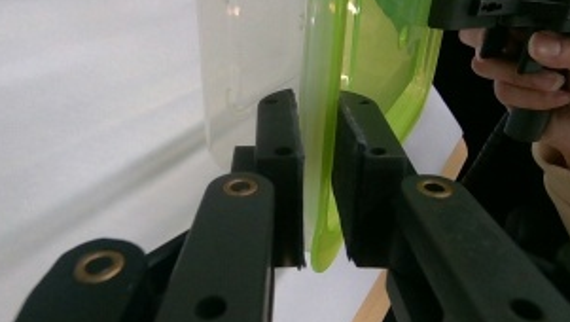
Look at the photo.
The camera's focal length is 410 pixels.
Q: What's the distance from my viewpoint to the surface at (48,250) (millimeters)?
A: 171 millimeters
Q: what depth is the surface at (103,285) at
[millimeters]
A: 56 millimeters
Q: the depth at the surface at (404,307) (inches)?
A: 3.0 inches
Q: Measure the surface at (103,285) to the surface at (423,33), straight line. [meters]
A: 0.200 meters
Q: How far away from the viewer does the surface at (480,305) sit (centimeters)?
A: 5.1 centimeters
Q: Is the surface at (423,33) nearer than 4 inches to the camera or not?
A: no
